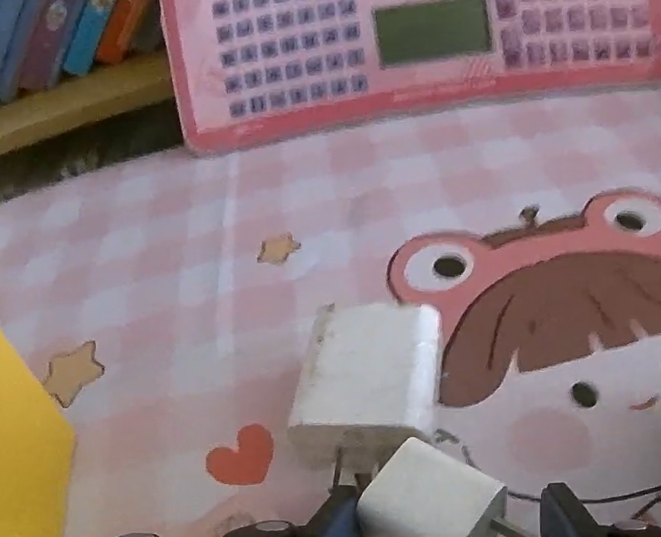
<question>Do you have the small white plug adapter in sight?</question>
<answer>yes</answer>
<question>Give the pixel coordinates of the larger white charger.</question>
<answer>(x=368, y=388)</answer>
